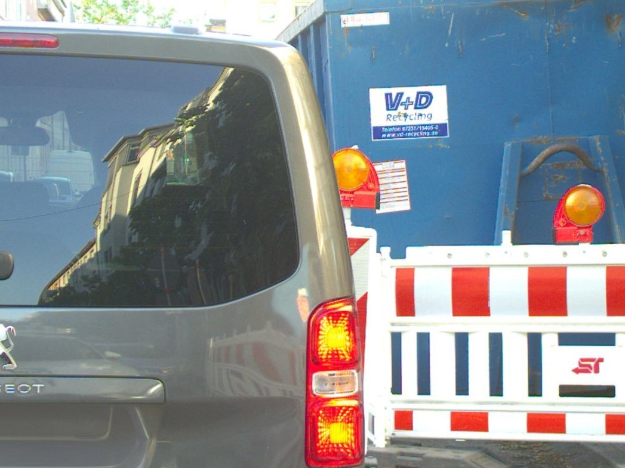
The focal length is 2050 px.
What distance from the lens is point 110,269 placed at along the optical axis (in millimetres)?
4738

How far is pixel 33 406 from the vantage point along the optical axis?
15.4 feet

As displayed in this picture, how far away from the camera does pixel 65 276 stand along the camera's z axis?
4.73 m

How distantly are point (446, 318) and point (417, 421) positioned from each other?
0.54 meters

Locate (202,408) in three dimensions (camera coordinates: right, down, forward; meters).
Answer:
(-0.25, 0.40, 4.69)

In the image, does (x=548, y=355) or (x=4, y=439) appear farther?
(x=548, y=355)

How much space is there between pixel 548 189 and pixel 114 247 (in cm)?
721

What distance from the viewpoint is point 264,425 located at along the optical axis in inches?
187

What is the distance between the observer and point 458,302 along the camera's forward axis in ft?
34.1

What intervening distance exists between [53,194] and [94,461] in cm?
62

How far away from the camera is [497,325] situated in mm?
10433

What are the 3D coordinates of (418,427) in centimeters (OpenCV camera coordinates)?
(53, 97, 1034)

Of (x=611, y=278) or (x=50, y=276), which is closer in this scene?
(x=50, y=276)

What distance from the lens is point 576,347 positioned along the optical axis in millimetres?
11813

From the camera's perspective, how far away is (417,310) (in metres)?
10.3

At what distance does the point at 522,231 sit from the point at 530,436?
5.04 feet

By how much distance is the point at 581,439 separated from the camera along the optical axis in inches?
402

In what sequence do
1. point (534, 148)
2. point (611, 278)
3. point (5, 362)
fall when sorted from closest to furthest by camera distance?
point (5, 362), point (611, 278), point (534, 148)

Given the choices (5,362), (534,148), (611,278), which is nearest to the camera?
(5,362)

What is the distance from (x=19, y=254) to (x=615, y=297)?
19.2ft

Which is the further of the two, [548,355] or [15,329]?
[548,355]

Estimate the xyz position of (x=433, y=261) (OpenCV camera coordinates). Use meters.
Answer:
(0.59, 0.13, 10.05)

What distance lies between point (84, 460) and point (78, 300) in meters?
0.37
